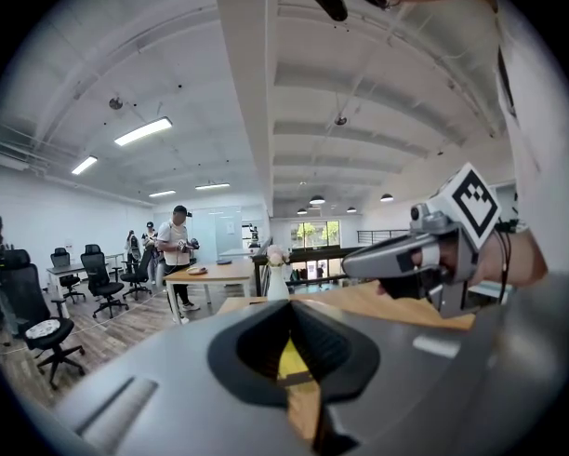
The picture puts the spot at pixel (x=297, y=202) at a depth of 614 cm.
The spot at pixel (x=238, y=288) sits 293 cm from the camera.
The picture puts the spot at pixel (x=235, y=118) at a depth of 255 cm.
For the spot at pixel (x=259, y=154) versus the spot at pixel (x=358, y=169), the deeper object is the spot at pixel (x=358, y=169).
